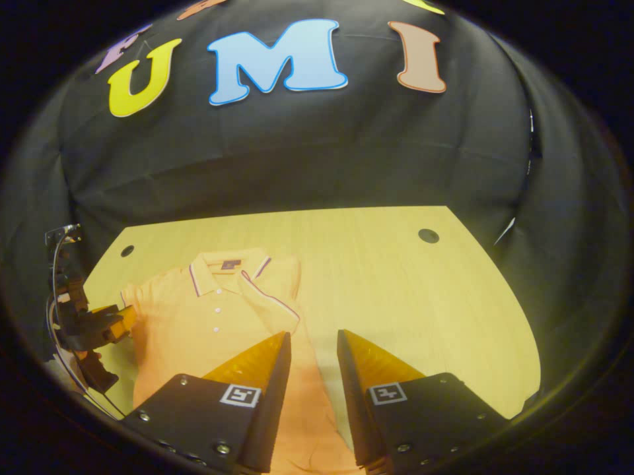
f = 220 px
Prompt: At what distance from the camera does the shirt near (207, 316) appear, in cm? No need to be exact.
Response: roughly 29 centimeters

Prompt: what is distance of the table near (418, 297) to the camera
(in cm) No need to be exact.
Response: roughly 31 centimeters

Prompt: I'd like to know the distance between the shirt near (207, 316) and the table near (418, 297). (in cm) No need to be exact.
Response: roughly 35 centimeters

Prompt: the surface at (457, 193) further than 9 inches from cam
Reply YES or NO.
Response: YES

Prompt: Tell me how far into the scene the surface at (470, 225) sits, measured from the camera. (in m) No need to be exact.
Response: roughly 0.57 meters

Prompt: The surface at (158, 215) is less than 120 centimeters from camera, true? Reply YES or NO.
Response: YES

